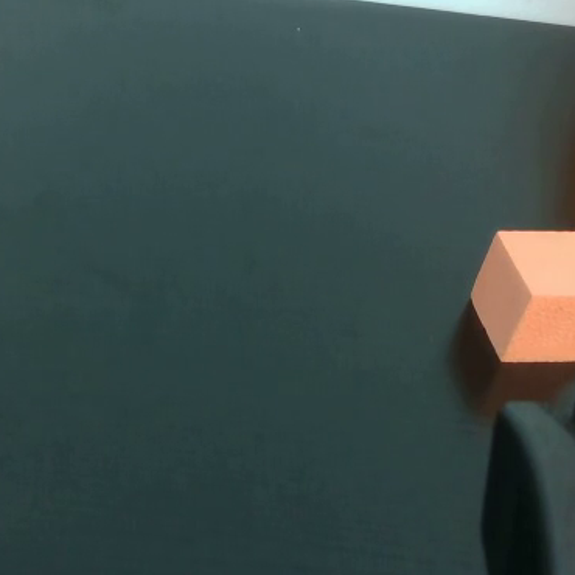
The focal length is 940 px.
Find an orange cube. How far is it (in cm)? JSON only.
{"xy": [543, 289], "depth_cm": 36.4}
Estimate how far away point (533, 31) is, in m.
0.615
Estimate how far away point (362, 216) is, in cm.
44.8
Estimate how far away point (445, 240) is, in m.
0.441
